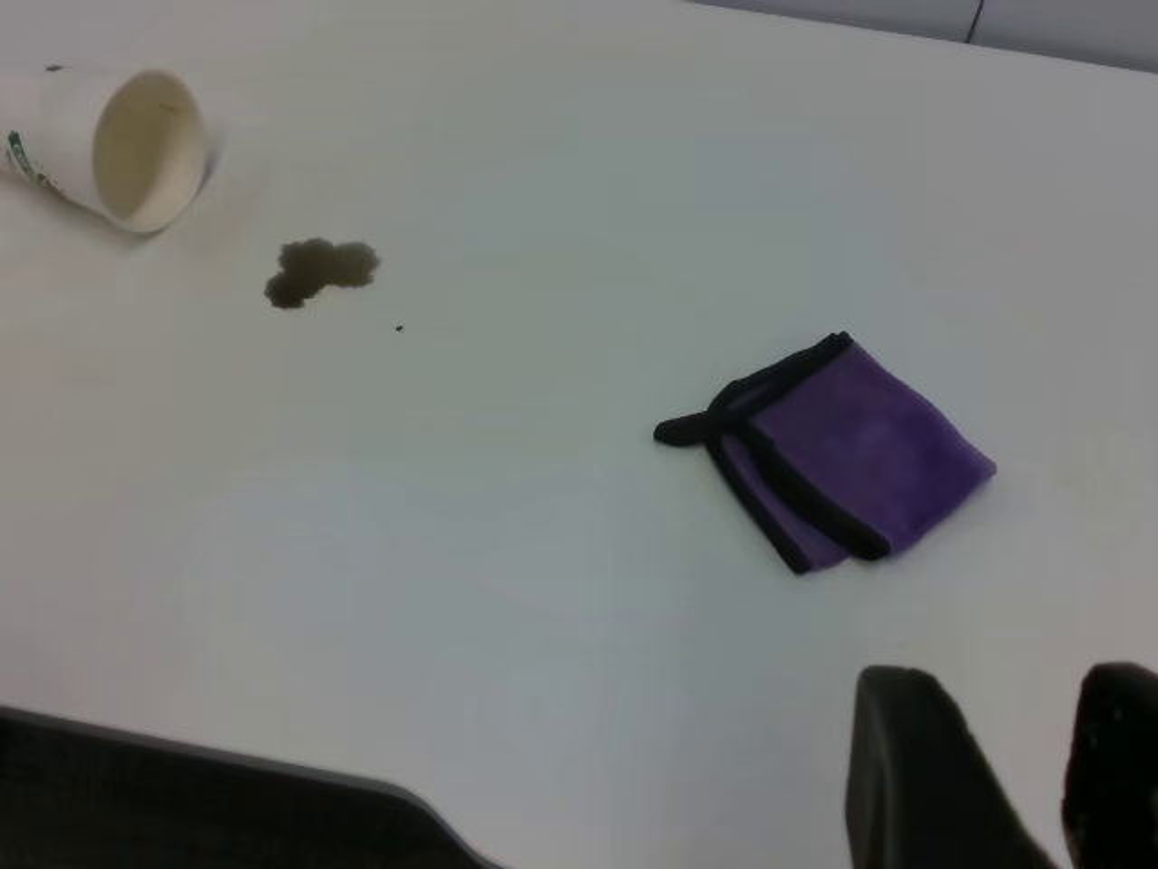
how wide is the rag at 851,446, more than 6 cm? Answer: Yep
